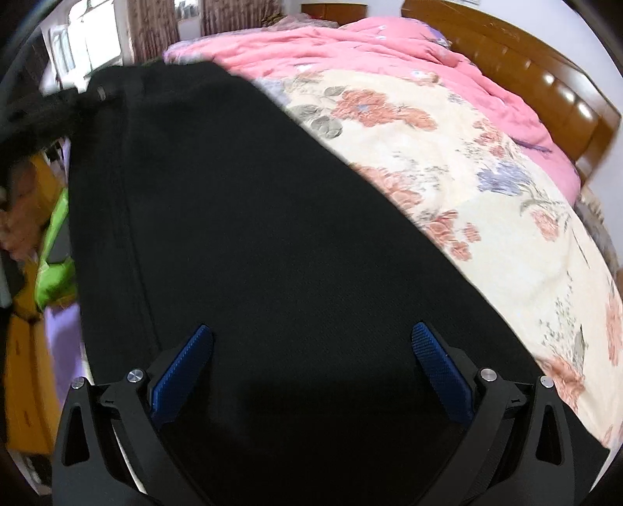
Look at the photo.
The estimated depth of the spot at (390,323) from the camera is 10.4 centimeters.
Of the spot at (241,286) and the spot at (321,187), the camera is closer to the spot at (241,286).
The spot at (502,355) lies at roughly 9.1 centimeters from the camera.
Measured from the camera, the spot at (135,178) sits behind the spot at (247,302) by 3.3 centimeters.
From the lens, the spot at (386,257) is about 11.8 centimeters away.
The spot at (241,286) lies at a distance from the spot at (390,323) of about 7.3 centimeters.
